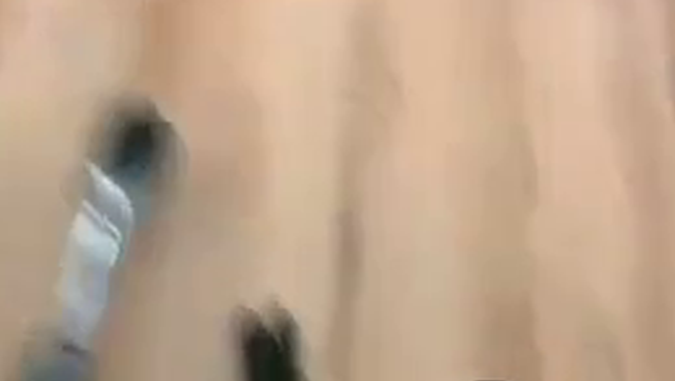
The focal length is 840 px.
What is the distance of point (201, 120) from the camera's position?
1.302ft

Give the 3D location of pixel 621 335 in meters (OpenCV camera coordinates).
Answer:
(0.132, 0.070, 0.419)

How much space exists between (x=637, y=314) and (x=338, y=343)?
154 millimetres

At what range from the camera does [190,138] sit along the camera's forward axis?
1.281 feet

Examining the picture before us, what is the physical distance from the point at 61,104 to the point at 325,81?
0.132m

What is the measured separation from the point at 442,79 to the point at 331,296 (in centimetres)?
14.4

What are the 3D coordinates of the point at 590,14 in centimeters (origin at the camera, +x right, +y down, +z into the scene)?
(13.9, -9.7, 51.8)

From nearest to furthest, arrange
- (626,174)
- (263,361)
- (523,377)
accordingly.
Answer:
(263,361) → (523,377) → (626,174)

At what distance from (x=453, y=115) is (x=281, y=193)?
107mm

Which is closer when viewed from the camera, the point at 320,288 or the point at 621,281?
the point at 320,288

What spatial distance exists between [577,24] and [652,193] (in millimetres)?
106

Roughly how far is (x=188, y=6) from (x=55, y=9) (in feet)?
0.216

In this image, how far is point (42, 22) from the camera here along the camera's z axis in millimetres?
393

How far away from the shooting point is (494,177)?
0.439 meters

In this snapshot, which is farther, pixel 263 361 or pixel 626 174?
pixel 626 174

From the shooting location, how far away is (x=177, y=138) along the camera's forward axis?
0.388 metres

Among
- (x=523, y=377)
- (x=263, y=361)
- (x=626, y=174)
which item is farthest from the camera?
(x=626, y=174)

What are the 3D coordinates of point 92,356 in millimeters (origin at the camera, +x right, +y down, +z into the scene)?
(-99, 67, 326)

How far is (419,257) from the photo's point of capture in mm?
402

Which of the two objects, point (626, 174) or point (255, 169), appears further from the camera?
point (626, 174)

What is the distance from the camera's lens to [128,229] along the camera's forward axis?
357mm

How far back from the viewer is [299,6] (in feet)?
1.476

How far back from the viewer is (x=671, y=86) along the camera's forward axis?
511 millimetres
